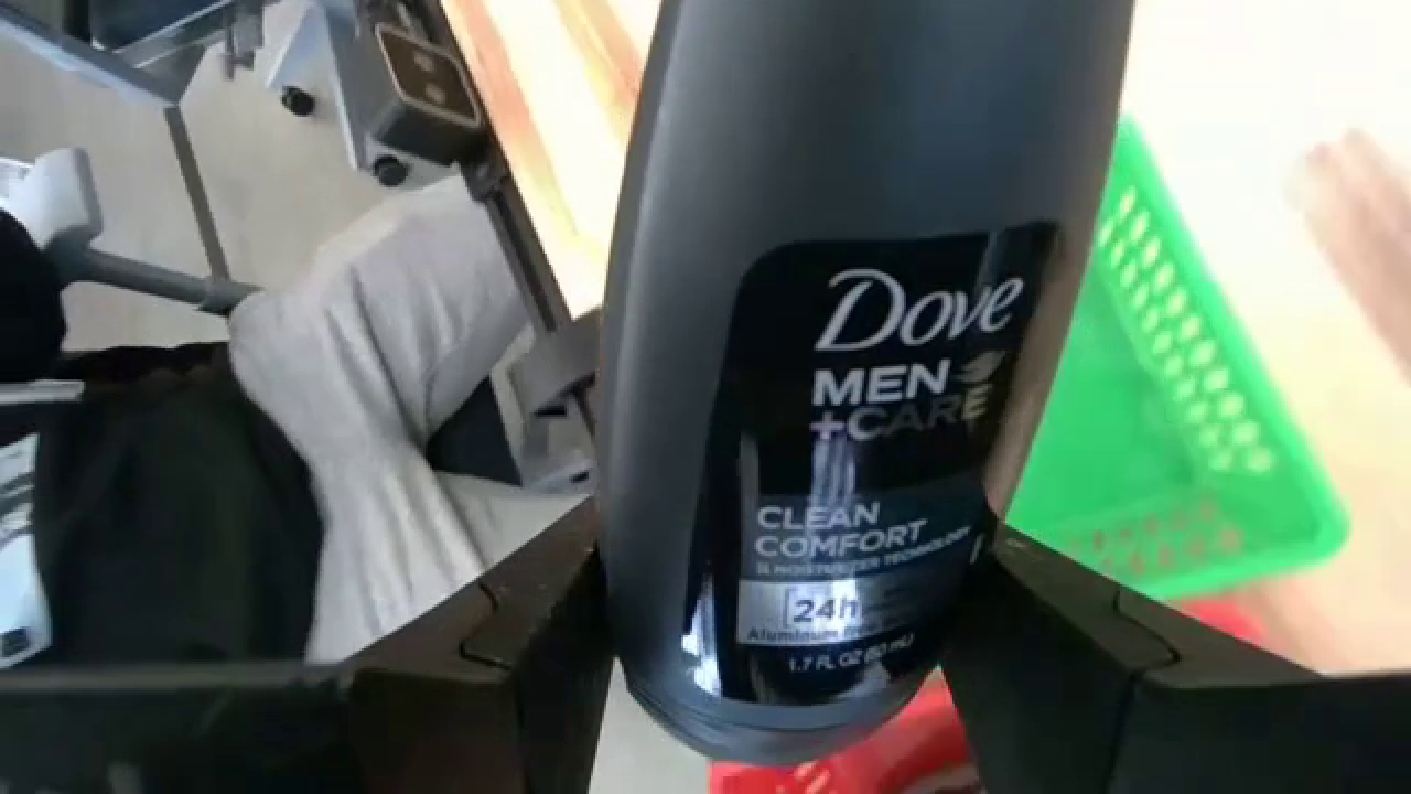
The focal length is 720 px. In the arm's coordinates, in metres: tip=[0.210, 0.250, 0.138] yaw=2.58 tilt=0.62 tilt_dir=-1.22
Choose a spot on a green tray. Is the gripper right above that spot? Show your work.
Green tray: at (1191, 420)
Where the gripper would land: (776, 522)
Offset right in the image ~ 0.064 m
Offset up in the image ~ 0.015 m
Image right, in the arm's axes = (cos(yaw), sin(yaw)) = (cos(2.58), sin(2.58)) = (-0.846, 0.533)
Image up, in the arm's axes = (-sin(yaw), cos(yaw)) = (-0.533, -0.846)
Move = offset right * image right + offset up * image up = 0.064 * (-0.846, 0.533) + 0.015 * (-0.533, -0.846) = (-0.062, 0.021) m
New position = tip + move = (0.210, 0.250) + (-0.062, 0.021) = (0.148, 0.271) m
Distance to move = sqrt((-0.062)**2 + 0.021**2) = 0.065 m
Lined up (within 0.02 m)? 0.065 >= 0.02, so no
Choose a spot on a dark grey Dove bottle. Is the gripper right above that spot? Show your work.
Dark grey Dove bottle: at (849, 331)
Where the gripper would land: (776, 522)
Offset right in the image ~ 0.025 m
Offset up in the image ~ 0.024 m
Image right, in the arm's axes = (cos(yaw), sin(yaw)) = (cos(2.58), sin(2.58)) = (-0.846, 0.533)
Image up, in the arm's axes = (-sin(yaw), cos(yaw)) = (-0.533, -0.846)
Move = offset right * image right + offset up * image up = 0.025 * (-0.846, 0.533) + 0.024 * (-0.533, -0.846) = (-0.034, -0.007) m
New position = tip + move = (0.210, 0.250) + (-0.034, -0.007) = (0.176, 0.243) m
Distance to move = sqrt((-0.034)**2 + (-0.007)**2) = 0.035 m
Lined up (within 0.02 m)? 0.035 >= 0.02, so no
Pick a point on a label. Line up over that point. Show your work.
Label: at (882, 444)
Where the gripper would land: (776, 522)
Offset right in the image ~ 0.026 m
Offset up in the image ~ 0.015 m
Image right, in the arm's axes = (cos(yaw), sin(yaw)) = (cos(2.58), sin(2.58)) = (-0.846, 0.533)
Image up, in the arm's axes = (-sin(yaw), cos(yaw)) = (-0.533, -0.846)
Move = offset right * image right + offset up * image up = 0.026 * (-0.846, 0.533) + 0.015 * (-0.533, -0.846) = (-0.030, 0.001) m
New position = tip + move = (0.210, 0.250) + (-0.030, 0.001) = (0.180, 0.251) m
Distance to move = sqrt((-0.030)**2 + 0.001**2) = 0.030 m
Lined up already (within 0.02 m)? 0.030 >= 0.02, so no
